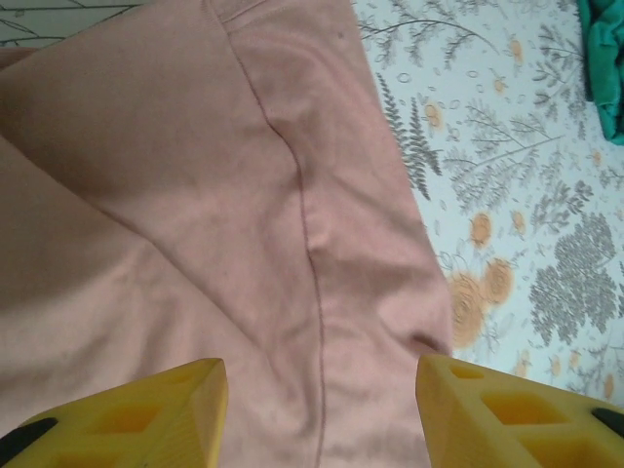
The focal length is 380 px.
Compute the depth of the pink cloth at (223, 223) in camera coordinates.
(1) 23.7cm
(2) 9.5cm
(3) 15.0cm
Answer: (3) 15.0cm
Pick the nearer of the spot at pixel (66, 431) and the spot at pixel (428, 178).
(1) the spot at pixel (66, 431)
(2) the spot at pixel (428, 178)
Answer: (1) the spot at pixel (66, 431)
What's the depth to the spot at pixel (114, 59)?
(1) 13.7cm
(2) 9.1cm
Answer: (1) 13.7cm
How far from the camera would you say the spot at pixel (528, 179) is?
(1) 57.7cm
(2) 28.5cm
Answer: (2) 28.5cm
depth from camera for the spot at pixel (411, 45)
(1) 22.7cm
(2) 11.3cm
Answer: (1) 22.7cm
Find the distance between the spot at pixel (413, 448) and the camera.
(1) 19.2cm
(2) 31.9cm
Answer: (1) 19.2cm
